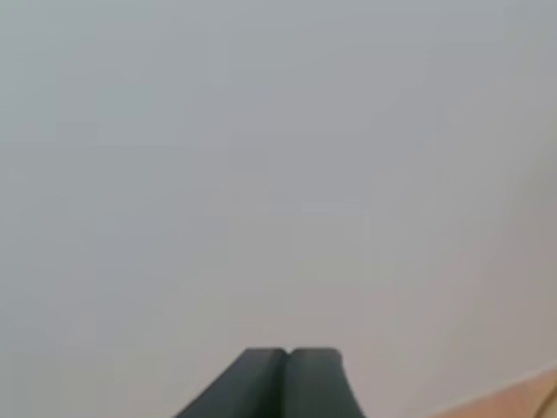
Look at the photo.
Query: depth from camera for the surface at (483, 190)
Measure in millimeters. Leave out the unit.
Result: 460
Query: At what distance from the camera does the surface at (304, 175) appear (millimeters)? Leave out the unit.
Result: 472
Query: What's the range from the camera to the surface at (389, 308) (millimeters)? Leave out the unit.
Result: 498
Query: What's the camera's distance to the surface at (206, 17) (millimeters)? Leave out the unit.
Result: 443
